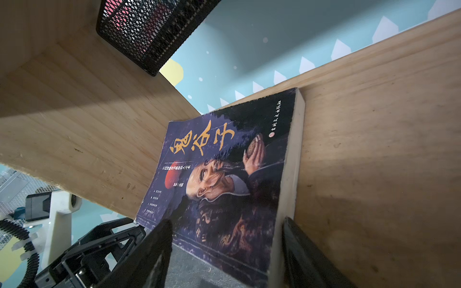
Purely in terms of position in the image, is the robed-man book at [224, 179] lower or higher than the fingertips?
Higher.

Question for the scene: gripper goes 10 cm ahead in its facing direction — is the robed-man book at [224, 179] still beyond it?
No.

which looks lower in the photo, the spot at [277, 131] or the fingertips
The fingertips.

